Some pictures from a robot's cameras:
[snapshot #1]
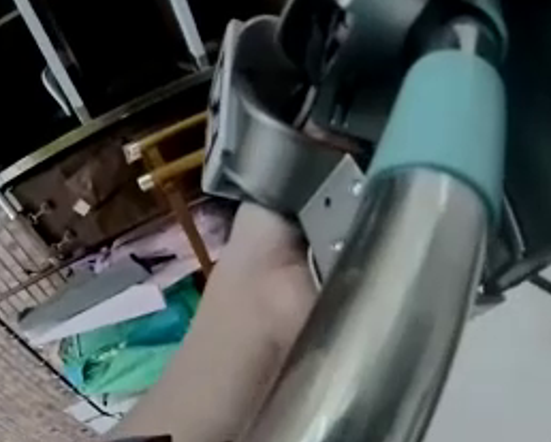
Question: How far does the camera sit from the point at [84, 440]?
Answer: The depth is 173.0 cm.

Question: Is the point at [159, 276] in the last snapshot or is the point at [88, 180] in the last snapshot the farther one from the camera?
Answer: The point at [159, 276] in the last snapshot is more distant.

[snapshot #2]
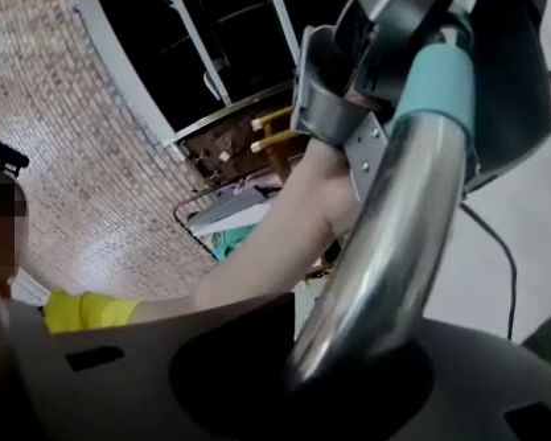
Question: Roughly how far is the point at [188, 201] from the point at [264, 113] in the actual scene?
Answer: roughly 82.4 cm

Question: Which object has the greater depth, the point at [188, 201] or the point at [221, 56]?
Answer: It would be the point at [188, 201].

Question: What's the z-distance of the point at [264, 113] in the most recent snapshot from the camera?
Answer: Estimated at 66.7 cm.

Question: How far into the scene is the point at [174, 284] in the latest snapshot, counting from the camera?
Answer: That's 229.2 cm.

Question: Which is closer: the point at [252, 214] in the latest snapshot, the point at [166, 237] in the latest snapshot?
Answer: Closer: the point at [252, 214] in the latest snapshot

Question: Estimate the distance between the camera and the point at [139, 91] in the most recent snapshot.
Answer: Estimated at 55.5 cm.

